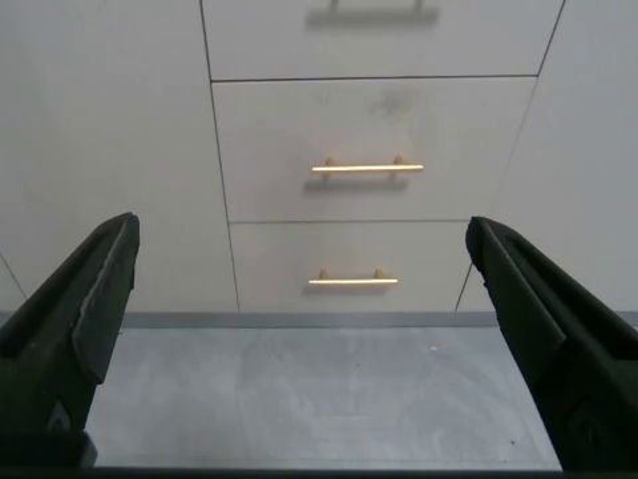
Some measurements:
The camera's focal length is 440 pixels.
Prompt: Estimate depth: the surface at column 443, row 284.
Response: 34.1 inches.

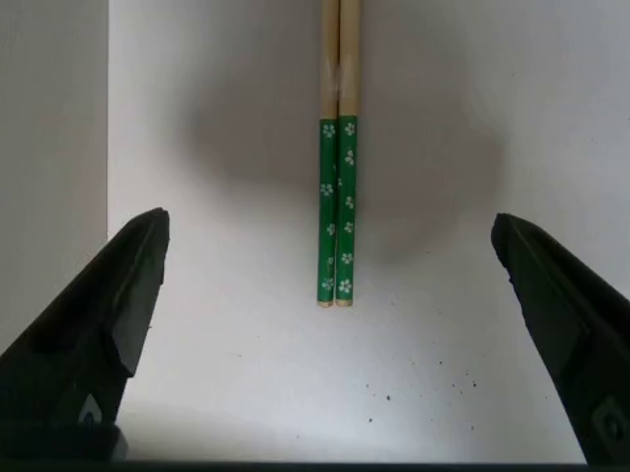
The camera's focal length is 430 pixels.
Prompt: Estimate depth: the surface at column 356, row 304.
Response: 6.9 inches.

